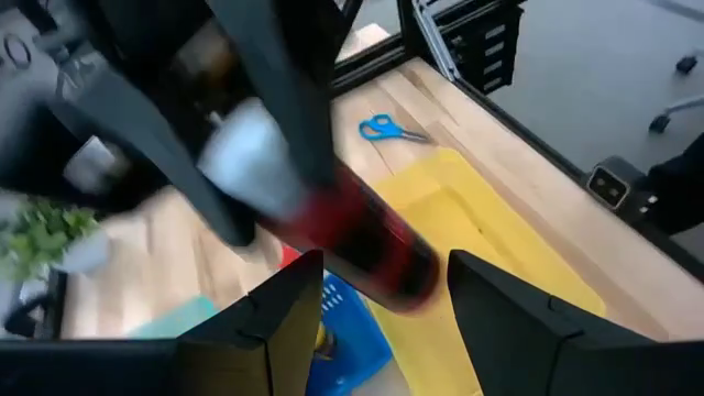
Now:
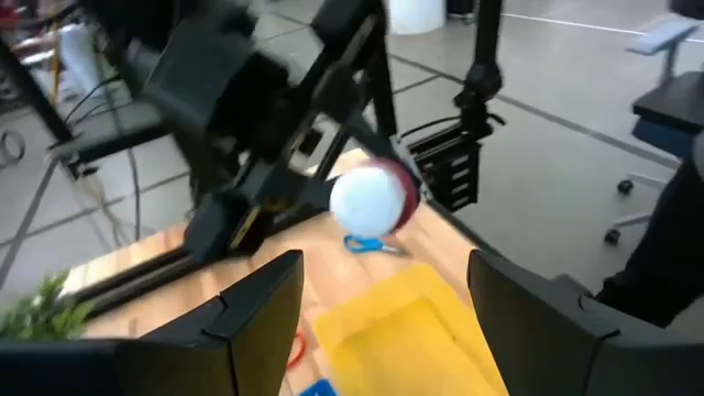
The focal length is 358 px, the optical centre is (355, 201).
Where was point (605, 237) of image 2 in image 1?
[651, 124]
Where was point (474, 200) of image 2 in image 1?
[508, 82]
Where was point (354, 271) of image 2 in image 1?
[372, 160]
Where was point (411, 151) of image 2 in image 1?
[438, 22]
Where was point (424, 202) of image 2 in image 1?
[451, 82]
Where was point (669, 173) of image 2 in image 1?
out of view
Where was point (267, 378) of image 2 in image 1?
on the gripper
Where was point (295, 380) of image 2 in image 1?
hidden
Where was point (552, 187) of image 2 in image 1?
[597, 69]
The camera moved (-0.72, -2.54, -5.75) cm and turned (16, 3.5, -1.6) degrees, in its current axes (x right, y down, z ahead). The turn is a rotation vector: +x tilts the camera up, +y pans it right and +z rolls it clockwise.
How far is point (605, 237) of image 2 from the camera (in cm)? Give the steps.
In image 1: (651, 124)
Lens distortion: small
Corrected for the turn = (651, 124) rotated by (-16, -3.5, 1.6) degrees = (612, 234)
Parallax in x = 612 - 605 = 7 px, too small to triangulate
Estimated depth ≈ 163.9 cm
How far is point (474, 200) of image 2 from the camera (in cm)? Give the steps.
In image 1: (508, 82)
Lens distortion: small
Corrected for the turn = (508, 82) rotated by (-16, -3.5, 1.6) degrees = (478, 191)
Parallax in y = 191 - 200 = -9 px, too small to triangulate
Estimated depth ≈ 96.0 cm
